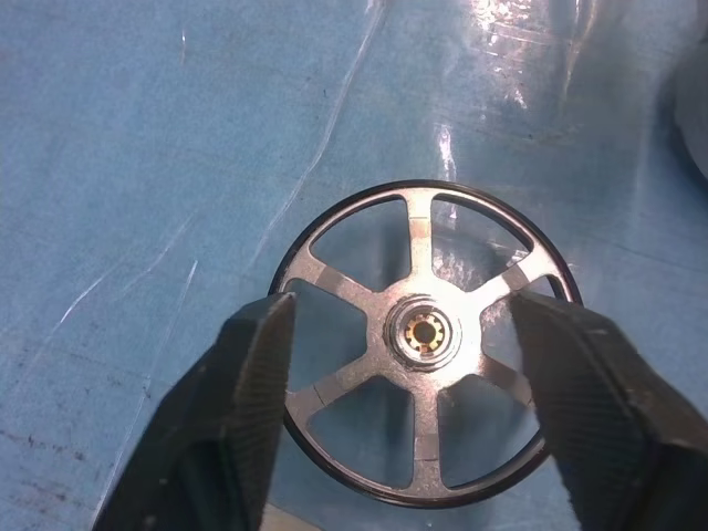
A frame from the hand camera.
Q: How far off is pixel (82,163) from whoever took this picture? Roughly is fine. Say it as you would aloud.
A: fourteen centimetres
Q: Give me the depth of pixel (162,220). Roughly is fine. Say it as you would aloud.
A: fourteen centimetres
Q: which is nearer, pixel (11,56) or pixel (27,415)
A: pixel (27,415)
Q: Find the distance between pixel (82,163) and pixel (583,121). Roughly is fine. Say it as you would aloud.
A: seventeen centimetres
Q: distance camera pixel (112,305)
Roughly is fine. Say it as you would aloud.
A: thirteen centimetres
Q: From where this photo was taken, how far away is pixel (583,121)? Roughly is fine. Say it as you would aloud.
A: fourteen centimetres
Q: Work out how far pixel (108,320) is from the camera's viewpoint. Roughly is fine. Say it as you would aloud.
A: thirteen centimetres
